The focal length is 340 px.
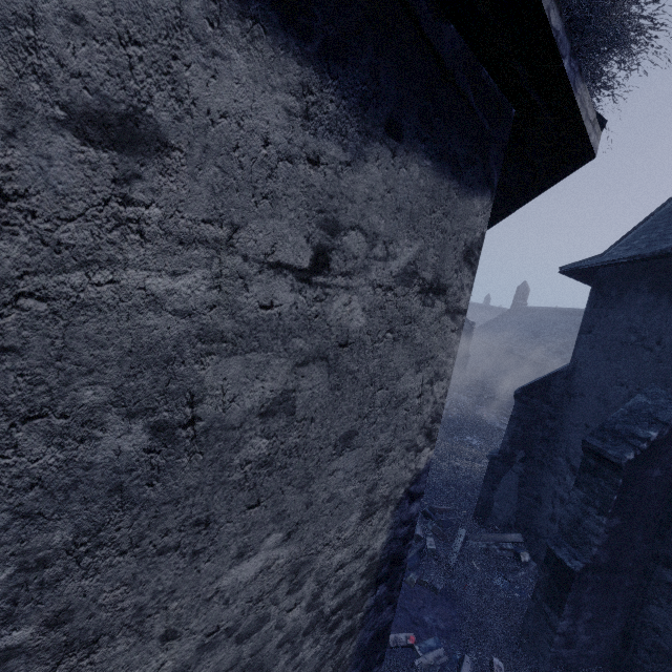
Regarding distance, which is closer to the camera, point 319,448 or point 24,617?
point 24,617

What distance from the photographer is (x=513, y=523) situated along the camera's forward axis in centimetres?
859

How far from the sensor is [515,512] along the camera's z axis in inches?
338

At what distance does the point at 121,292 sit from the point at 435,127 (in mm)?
2018

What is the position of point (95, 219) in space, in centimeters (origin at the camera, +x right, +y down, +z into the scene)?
(-79, -38, 111)

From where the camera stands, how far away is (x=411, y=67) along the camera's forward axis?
1.87 metres

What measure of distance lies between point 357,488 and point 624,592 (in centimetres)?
620

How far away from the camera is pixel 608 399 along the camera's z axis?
6.64 metres

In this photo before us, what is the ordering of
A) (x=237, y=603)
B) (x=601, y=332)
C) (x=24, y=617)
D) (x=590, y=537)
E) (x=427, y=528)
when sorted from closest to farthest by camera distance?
(x=24, y=617), (x=237, y=603), (x=590, y=537), (x=601, y=332), (x=427, y=528)

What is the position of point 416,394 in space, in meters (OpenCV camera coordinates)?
(0.63, 0.46, 2.64)

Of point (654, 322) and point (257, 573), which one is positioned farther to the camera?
point (654, 322)

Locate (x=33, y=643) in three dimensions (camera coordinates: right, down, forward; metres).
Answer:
(-1.13, 1.15, 1.26)

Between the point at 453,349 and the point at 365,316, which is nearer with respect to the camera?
the point at 365,316

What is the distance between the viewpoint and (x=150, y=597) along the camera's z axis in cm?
153

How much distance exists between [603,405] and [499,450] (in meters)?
2.81

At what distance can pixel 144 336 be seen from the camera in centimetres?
128

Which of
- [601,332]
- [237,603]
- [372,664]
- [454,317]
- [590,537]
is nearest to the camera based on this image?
[237,603]

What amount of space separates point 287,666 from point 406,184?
130 inches

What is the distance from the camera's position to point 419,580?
23.2 feet

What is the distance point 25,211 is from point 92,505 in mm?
1062

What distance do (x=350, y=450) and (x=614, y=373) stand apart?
22.8 ft

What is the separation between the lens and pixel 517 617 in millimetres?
6352

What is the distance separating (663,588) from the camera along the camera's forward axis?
5230 mm
